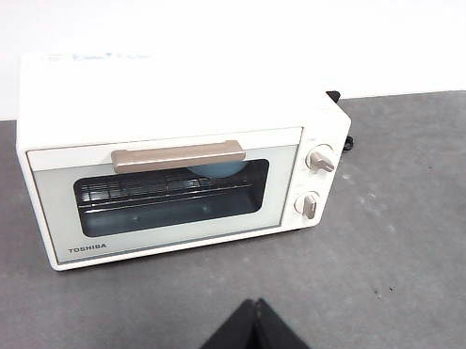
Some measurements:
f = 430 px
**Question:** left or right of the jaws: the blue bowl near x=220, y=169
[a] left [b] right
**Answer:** a

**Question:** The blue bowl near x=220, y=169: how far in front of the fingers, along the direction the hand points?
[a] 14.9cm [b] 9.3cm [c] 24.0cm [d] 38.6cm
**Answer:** d

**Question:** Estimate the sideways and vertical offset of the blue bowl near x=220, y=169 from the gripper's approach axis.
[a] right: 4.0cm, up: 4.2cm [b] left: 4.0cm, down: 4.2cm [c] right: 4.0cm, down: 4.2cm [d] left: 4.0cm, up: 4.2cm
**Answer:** b

